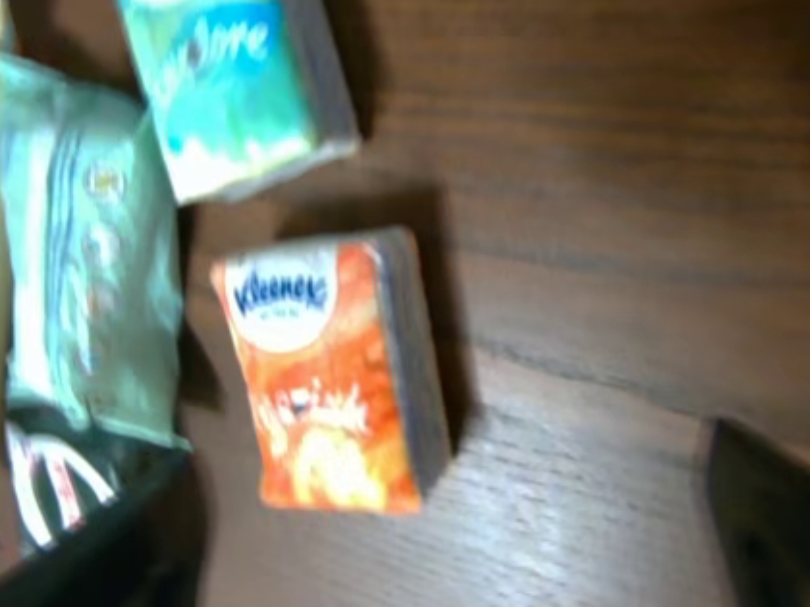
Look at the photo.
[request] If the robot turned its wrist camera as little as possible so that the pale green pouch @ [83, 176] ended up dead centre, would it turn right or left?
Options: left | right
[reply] left
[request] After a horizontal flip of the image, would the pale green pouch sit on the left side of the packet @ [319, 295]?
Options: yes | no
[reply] no
